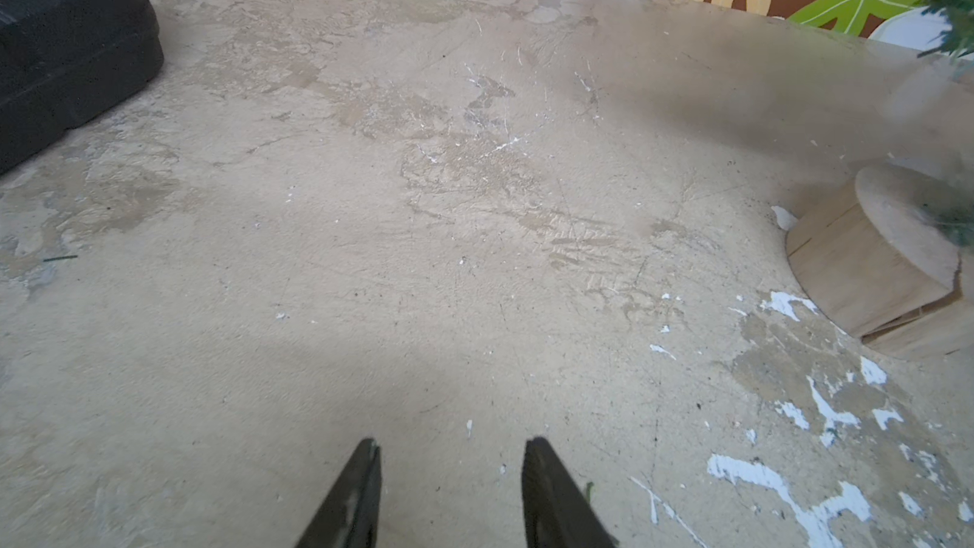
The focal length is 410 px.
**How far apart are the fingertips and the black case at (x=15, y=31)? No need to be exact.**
0.26 metres.

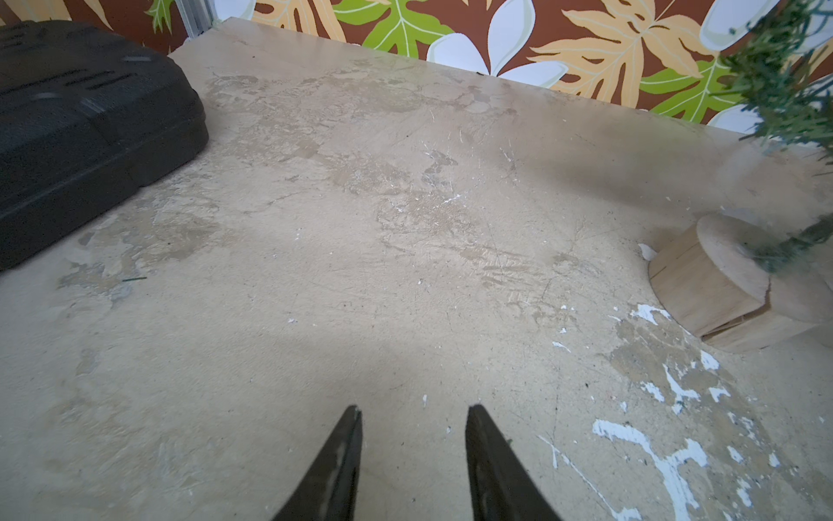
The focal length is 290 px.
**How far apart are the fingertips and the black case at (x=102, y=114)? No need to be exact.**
0.26 metres.

